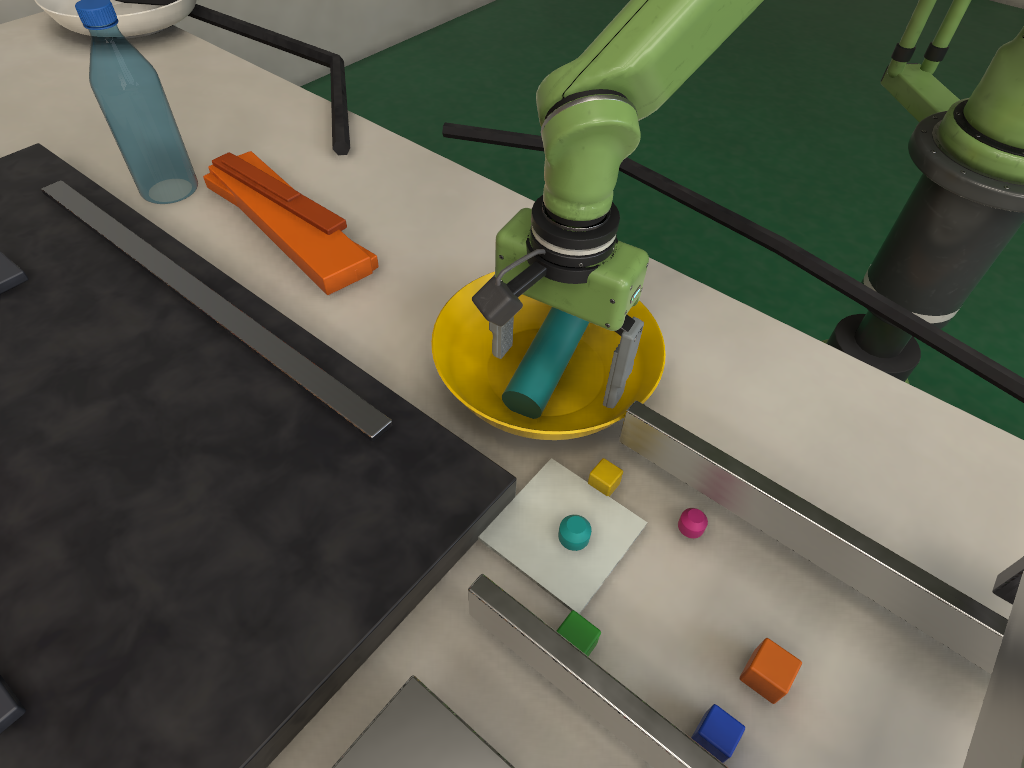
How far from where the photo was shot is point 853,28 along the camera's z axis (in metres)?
3.226

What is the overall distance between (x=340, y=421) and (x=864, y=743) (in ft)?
1.513

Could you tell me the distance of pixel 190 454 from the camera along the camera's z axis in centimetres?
54.7

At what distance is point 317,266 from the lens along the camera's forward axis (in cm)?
72.0

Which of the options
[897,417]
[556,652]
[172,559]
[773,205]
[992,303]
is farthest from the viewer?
[773,205]

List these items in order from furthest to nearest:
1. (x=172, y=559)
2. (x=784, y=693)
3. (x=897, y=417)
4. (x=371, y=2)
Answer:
(x=371, y=2) > (x=897, y=417) > (x=172, y=559) > (x=784, y=693)

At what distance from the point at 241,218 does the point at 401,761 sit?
0.659 m

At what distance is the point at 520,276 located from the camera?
47.6 centimetres

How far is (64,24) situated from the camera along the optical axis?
1.075m

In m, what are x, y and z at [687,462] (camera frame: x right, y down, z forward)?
(0.143, 0.064, 0.540)

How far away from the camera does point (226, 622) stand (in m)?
0.459

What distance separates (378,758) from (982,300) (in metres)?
2.202

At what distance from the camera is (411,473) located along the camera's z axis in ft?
1.779

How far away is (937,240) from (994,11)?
3819 mm

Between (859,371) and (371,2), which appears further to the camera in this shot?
(371,2)

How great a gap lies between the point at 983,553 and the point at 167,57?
4.214 ft

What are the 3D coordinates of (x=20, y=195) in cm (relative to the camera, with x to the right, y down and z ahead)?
(-57.1, -21.9, 77.0)

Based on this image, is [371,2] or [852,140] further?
[371,2]

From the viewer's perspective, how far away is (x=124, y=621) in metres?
0.458

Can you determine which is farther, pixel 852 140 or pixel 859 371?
pixel 852 140

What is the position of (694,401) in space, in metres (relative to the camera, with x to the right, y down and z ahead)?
(0.178, 0.017, 0.647)

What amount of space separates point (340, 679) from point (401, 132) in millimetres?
2329

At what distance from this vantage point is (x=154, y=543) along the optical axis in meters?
0.496
